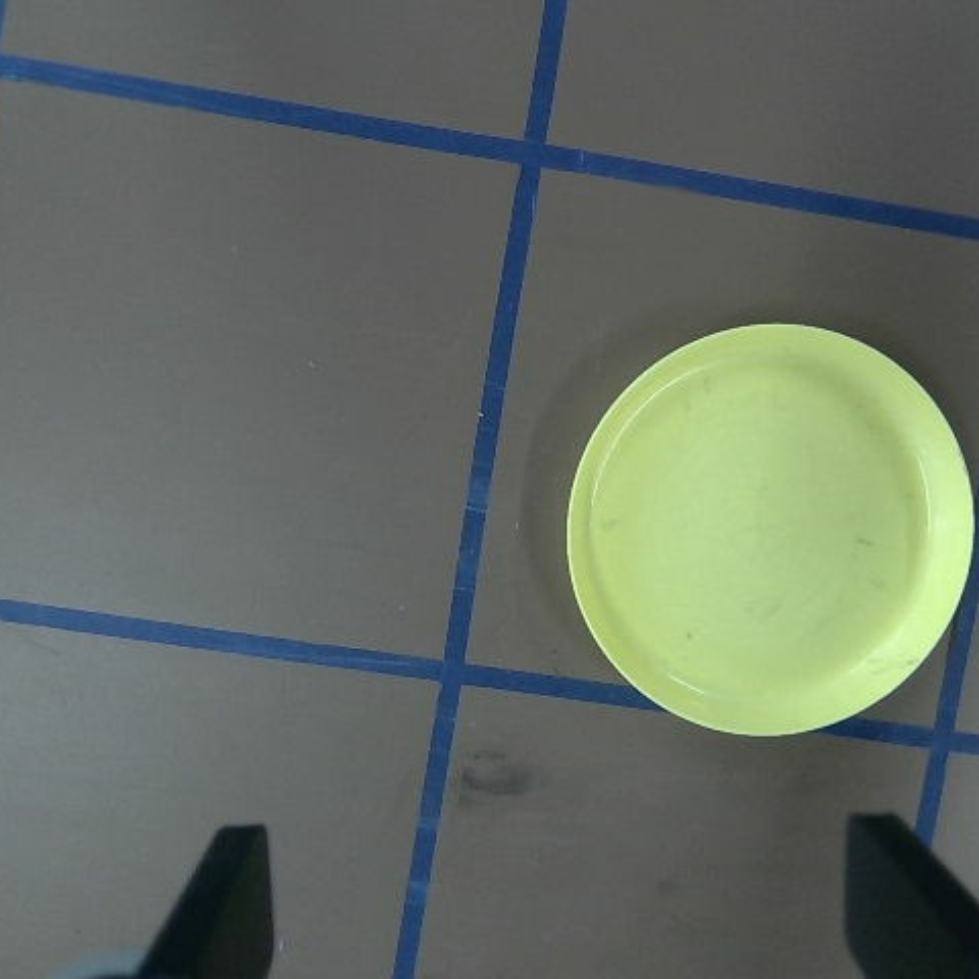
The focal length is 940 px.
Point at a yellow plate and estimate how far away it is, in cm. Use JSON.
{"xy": [771, 519], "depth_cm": 43.4}
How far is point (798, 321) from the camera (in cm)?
43.0
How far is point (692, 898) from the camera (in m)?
0.45
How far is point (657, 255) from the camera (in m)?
0.42
